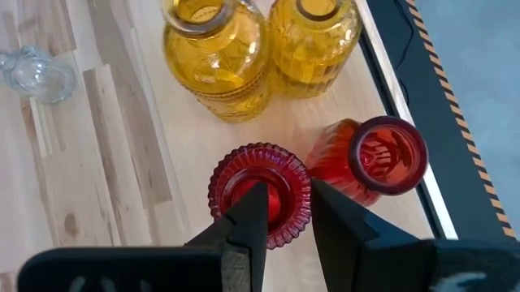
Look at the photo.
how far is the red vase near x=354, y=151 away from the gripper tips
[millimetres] 40
